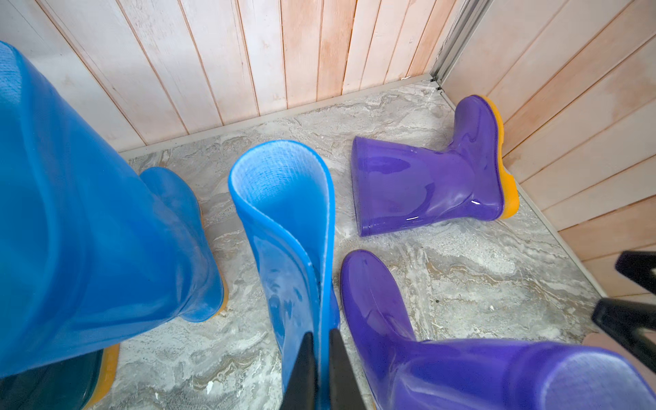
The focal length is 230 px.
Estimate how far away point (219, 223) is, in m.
0.370
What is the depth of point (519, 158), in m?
0.517
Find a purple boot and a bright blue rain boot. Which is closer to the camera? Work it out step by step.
Purple boot: pixel (415, 187), depth ≈ 38.6 cm
Bright blue rain boot: pixel (108, 262), depth ≈ 11.3 cm
Compare the depths: 11.3 < 38.6
Closer: bright blue rain boot
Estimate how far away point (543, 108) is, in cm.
45.1
